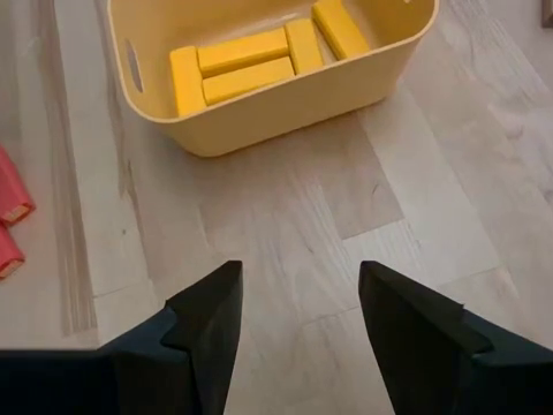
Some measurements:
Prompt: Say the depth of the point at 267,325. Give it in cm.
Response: Depth: 24.8cm.

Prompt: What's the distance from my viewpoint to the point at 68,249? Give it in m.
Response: 0.284m.

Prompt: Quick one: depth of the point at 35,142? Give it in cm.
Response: Depth: 32.1cm.

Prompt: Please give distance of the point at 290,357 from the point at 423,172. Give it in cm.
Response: About 15.9cm apart.

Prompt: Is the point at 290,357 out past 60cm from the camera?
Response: No.

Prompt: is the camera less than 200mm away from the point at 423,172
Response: No.

